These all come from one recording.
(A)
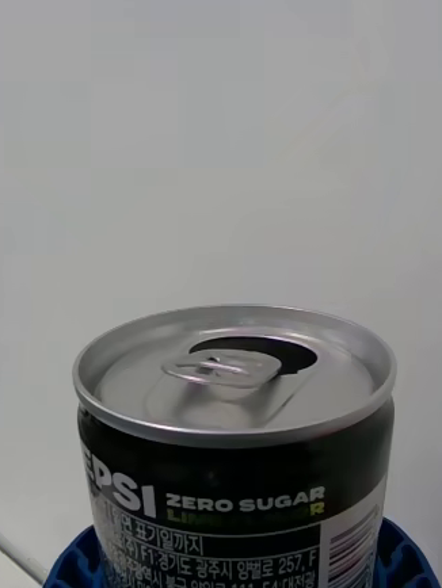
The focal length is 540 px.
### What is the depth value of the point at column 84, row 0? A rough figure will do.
11 inches

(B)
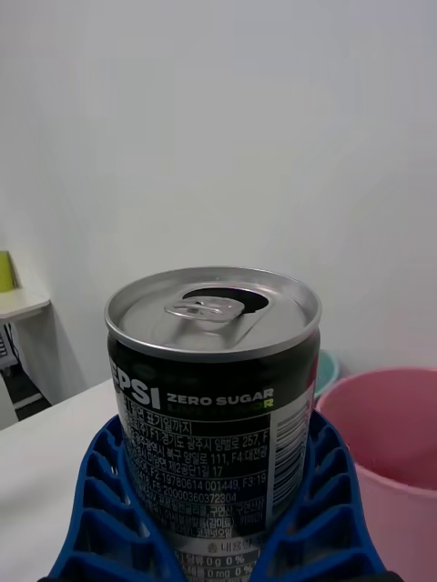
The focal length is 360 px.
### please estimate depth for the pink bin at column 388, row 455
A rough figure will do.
15 inches

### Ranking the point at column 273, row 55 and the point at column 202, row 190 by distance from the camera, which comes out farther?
the point at column 202, row 190

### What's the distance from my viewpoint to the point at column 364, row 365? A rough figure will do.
17 inches

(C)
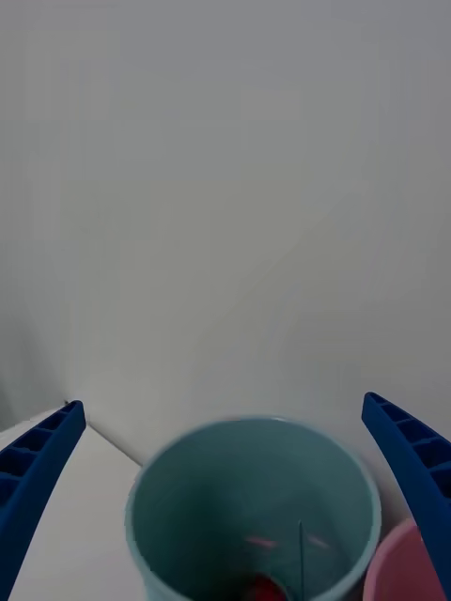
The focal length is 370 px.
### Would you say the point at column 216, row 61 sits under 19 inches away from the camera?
yes

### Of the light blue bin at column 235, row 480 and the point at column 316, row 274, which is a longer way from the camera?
the light blue bin at column 235, row 480

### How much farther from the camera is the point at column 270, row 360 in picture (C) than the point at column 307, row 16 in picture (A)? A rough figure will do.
5 inches

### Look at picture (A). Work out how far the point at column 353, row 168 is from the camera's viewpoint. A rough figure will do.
8 inches

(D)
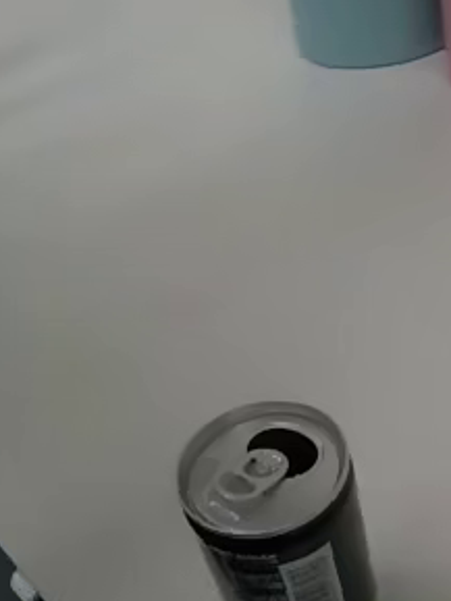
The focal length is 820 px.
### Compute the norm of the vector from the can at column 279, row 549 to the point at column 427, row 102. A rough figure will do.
19 inches

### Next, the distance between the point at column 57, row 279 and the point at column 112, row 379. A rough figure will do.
5 inches

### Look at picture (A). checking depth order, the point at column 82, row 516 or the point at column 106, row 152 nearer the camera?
the point at column 106, row 152

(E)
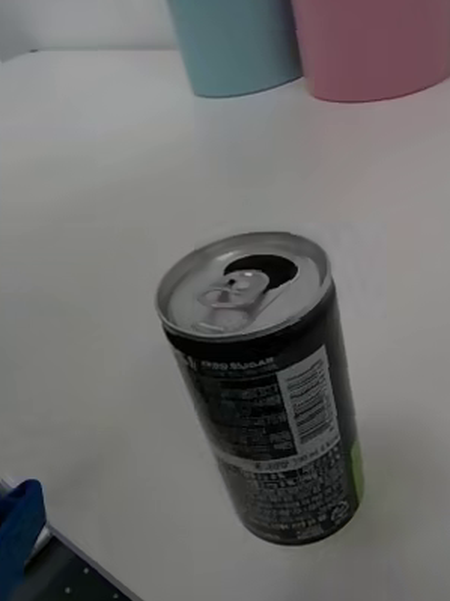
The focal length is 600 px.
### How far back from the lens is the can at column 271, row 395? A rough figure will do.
6 inches

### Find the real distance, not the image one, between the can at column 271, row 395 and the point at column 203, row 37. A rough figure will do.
22 inches

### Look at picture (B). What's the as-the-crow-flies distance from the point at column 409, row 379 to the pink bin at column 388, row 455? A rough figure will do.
3 inches

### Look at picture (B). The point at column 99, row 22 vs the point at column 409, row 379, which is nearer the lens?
the point at column 409, row 379

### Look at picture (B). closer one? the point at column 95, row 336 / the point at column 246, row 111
the point at column 246, row 111

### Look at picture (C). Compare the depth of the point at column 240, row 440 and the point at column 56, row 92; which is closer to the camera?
the point at column 240, row 440

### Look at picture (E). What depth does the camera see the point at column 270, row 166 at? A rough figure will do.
19 inches

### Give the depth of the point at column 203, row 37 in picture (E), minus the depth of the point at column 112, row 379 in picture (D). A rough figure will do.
7 inches

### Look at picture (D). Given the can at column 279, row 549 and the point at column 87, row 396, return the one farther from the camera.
the point at column 87, row 396

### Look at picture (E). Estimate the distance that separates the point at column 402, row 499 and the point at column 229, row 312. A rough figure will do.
4 inches

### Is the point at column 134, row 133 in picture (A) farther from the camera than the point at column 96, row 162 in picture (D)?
no

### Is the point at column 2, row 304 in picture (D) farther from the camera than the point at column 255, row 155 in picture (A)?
yes

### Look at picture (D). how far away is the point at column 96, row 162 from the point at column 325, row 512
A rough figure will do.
19 inches

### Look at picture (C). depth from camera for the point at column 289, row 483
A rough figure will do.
13 inches

